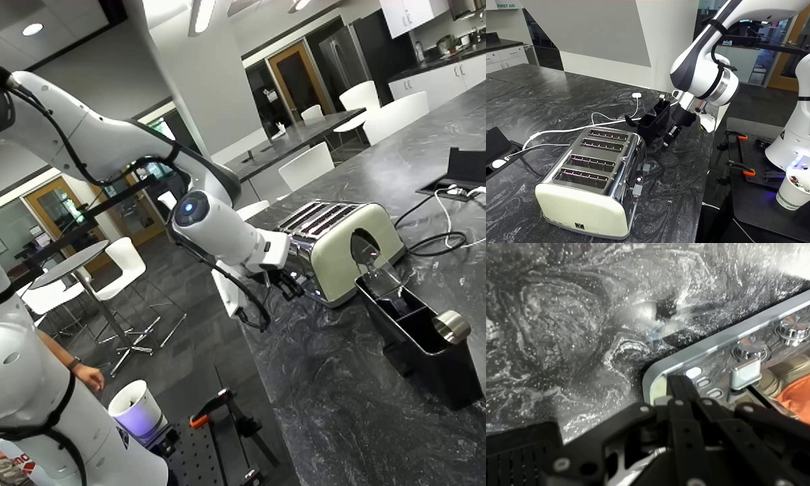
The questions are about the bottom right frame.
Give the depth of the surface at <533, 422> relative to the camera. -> about 25.3 centimetres
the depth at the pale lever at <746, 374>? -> about 22.8 centimetres
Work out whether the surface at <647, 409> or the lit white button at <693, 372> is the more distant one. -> the lit white button at <693, 372>
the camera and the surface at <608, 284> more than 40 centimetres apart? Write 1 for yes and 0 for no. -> 0
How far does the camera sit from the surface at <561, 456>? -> about 8.7 centimetres
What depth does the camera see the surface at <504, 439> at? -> about 23.6 centimetres
